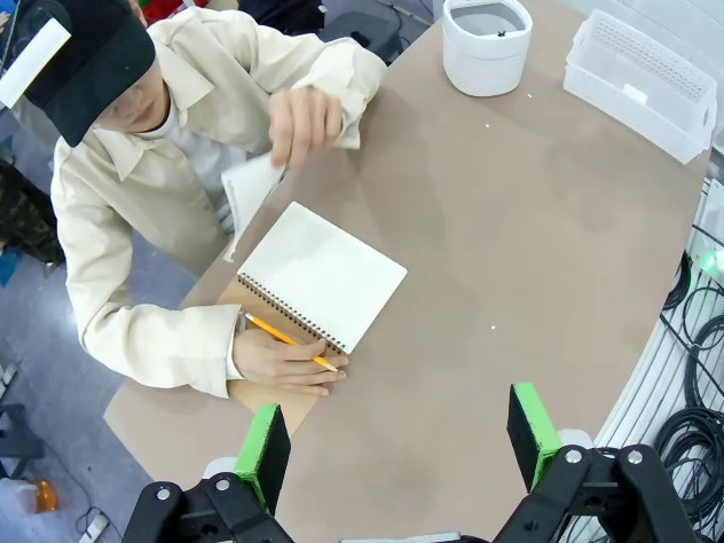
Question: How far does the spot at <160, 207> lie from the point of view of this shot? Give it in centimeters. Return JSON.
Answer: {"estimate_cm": 57.8}

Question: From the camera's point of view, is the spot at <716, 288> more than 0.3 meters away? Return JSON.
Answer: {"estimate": true}

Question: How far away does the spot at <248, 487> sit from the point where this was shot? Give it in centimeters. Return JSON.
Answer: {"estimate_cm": 9.9}

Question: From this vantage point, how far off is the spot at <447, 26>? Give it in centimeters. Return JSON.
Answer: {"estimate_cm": 55.2}

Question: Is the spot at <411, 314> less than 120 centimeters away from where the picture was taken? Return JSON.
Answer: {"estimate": true}

